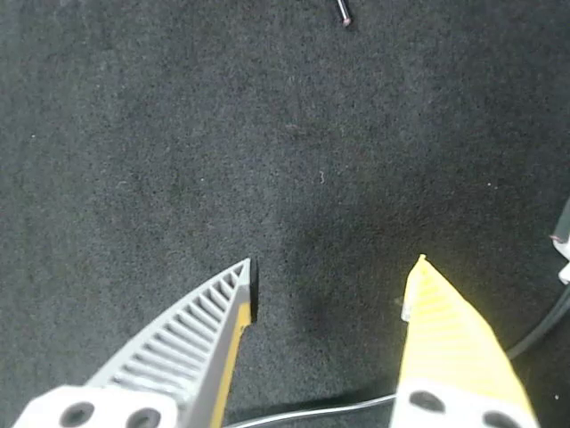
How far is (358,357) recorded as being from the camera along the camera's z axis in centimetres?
14.7

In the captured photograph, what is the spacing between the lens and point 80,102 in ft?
0.549

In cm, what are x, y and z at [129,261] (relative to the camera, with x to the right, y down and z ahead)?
(-5.8, 2.1, 16.1)

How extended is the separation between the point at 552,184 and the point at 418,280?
0.070 metres

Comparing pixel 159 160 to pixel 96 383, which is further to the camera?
pixel 159 160

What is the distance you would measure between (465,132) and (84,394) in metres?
0.140

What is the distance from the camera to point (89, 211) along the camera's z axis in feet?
0.539

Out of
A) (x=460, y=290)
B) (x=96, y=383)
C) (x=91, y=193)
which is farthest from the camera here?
(x=91, y=193)

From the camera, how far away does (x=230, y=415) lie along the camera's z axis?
0.152 meters

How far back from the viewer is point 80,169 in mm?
166

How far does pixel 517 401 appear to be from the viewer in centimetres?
7.4

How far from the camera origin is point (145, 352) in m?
0.087

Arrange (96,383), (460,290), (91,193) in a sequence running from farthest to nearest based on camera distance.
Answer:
1. (91,193)
2. (460,290)
3. (96,383)

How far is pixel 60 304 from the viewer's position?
164 millimetres

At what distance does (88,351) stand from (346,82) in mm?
145

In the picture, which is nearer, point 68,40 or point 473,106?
point 473,106

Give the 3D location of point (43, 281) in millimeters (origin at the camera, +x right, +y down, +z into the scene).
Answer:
(-94, 30, 166)

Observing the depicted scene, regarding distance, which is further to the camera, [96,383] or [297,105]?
[297,105]

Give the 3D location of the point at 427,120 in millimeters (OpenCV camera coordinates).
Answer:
(56, -32, 149)

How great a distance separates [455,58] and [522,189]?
0.053 m

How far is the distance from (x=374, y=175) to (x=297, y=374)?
0.079 m

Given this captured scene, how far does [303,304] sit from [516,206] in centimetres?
8.3

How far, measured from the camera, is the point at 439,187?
0.147m
